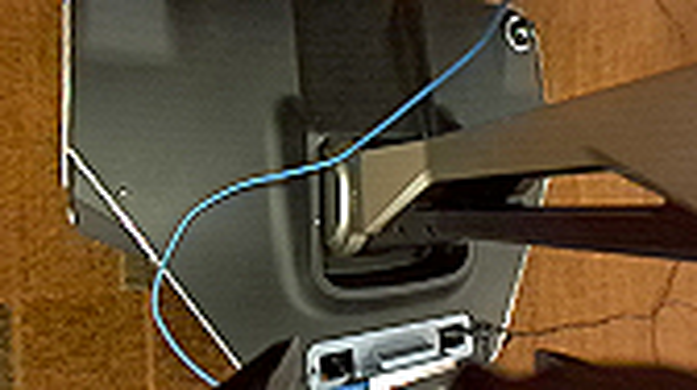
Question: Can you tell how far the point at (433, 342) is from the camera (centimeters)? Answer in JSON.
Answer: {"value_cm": 45.6}

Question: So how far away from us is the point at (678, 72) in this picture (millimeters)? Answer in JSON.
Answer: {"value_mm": 131}

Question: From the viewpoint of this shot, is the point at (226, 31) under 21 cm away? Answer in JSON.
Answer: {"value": false}

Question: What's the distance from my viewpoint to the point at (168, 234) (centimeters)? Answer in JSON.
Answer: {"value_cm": 35.6}

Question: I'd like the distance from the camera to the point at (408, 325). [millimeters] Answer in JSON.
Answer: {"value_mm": 443}

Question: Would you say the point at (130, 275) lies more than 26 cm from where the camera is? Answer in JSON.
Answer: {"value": true}

